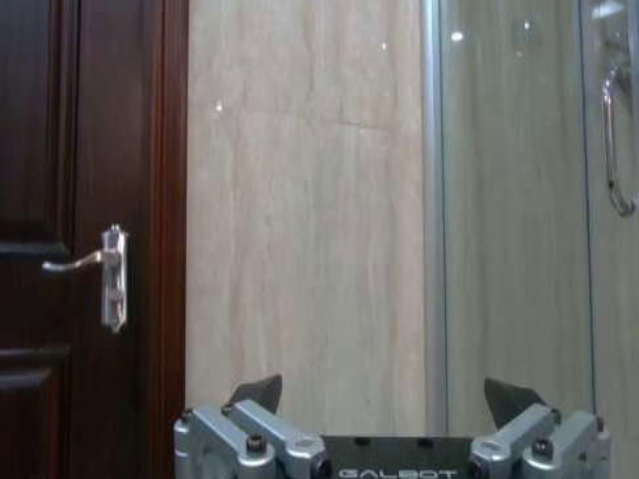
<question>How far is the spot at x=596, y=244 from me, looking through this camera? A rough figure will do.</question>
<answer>It's 23 inches away.</answer>
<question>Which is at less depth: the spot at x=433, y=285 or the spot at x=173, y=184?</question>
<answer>The spot at x=173, y=184 is closer.</answer>
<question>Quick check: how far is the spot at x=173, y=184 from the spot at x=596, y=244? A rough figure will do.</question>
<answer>My estimate is 27 inches.</answer>
